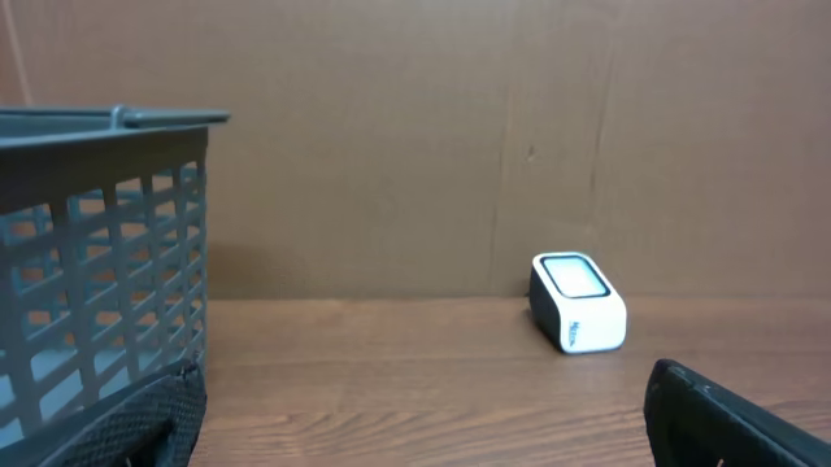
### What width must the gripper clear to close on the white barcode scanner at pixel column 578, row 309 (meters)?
0.112

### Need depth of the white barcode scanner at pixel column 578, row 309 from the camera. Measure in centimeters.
50.5

